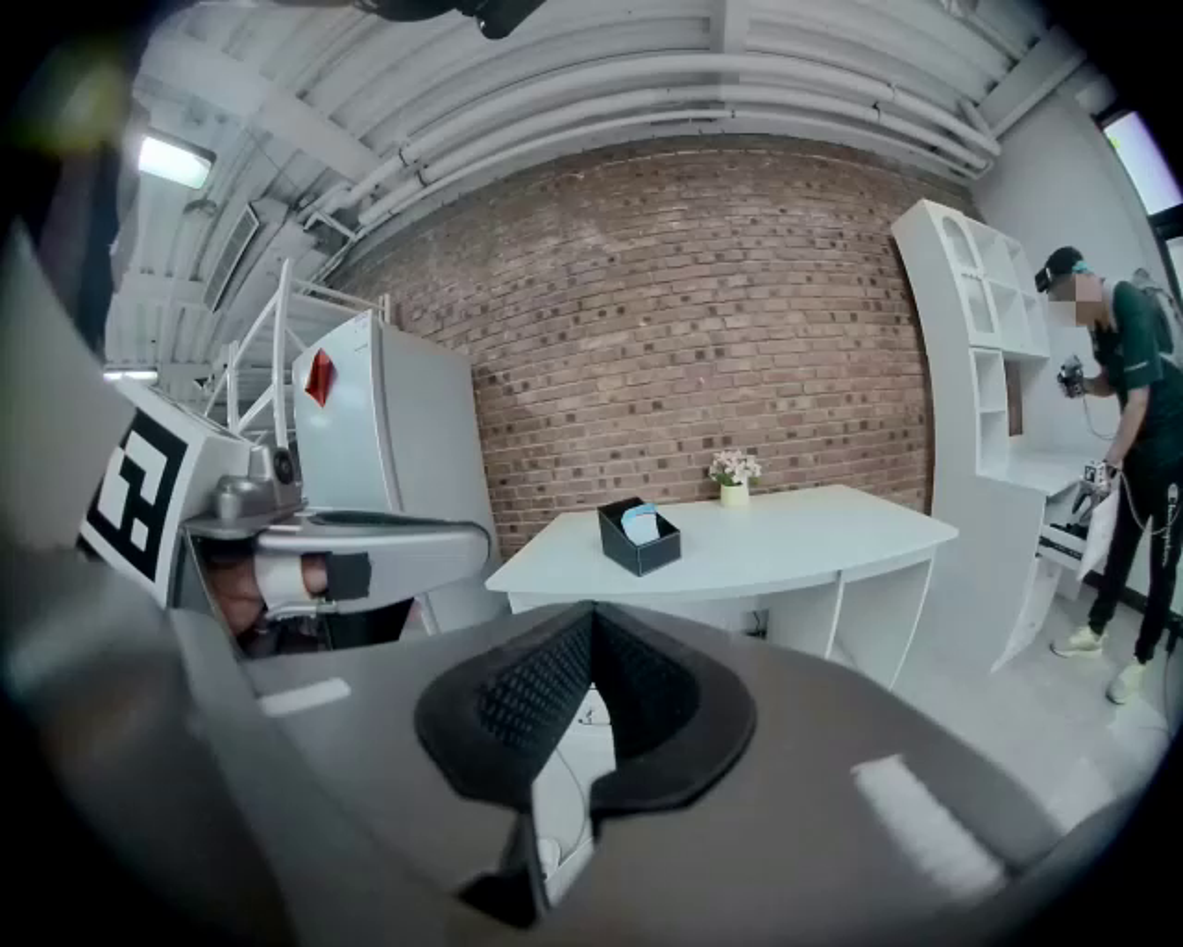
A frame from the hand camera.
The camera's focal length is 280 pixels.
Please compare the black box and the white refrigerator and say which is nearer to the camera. the black box
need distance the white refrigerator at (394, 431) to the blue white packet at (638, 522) roughly 739 millimetres
